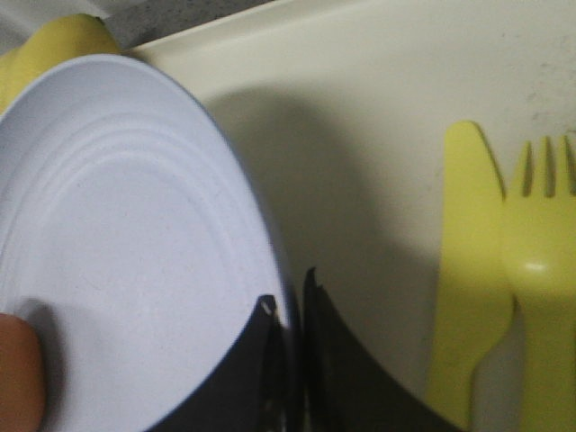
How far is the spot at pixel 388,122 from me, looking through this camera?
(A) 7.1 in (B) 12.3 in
(A)
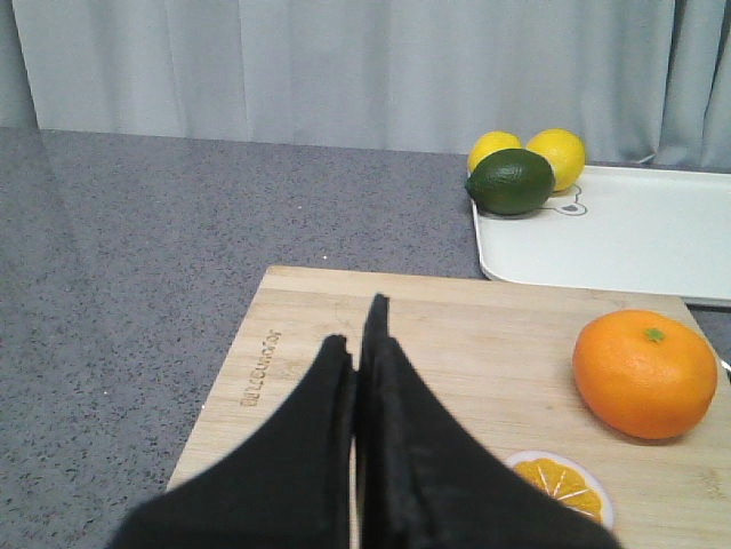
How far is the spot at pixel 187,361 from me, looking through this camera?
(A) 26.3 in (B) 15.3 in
(B)
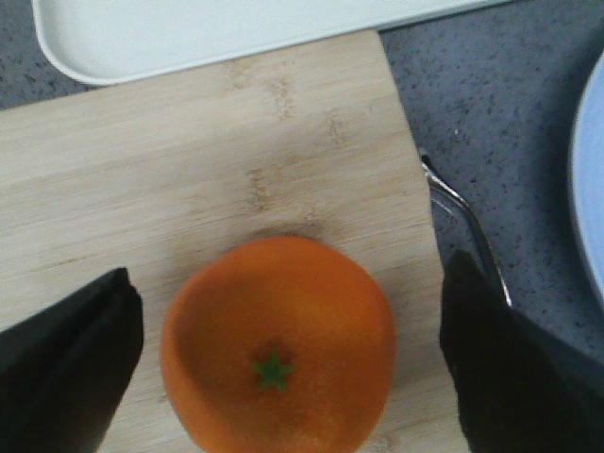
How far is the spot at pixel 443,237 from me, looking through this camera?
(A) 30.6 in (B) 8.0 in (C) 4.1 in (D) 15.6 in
(B)
